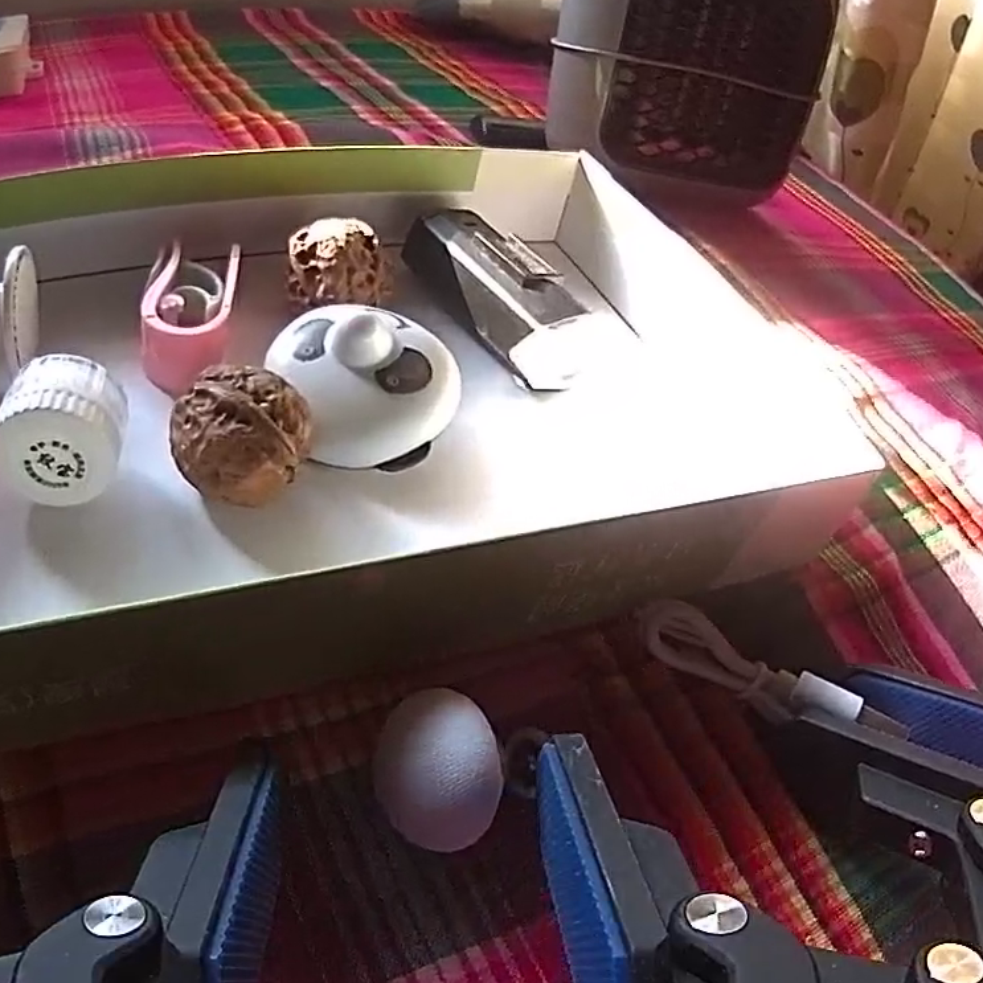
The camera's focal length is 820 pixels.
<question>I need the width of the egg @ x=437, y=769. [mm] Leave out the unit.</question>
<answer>20</answer>
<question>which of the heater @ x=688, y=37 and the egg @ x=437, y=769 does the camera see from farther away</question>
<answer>heater</answer>
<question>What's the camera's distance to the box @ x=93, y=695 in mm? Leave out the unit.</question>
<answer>119</answer>
